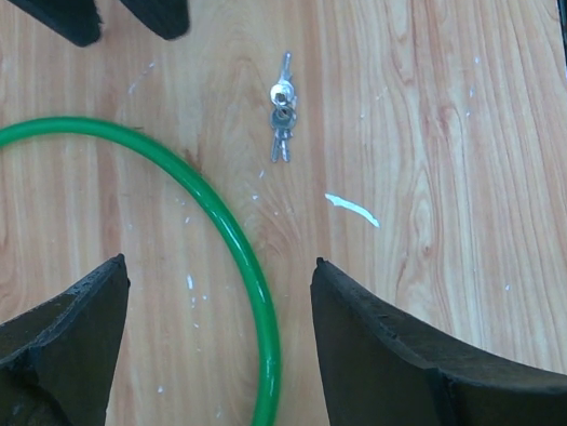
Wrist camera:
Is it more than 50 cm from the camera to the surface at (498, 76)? nope
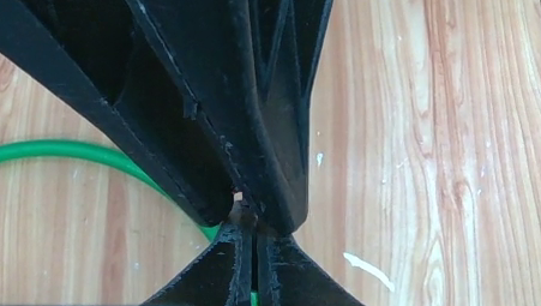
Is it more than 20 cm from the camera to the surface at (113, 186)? yep
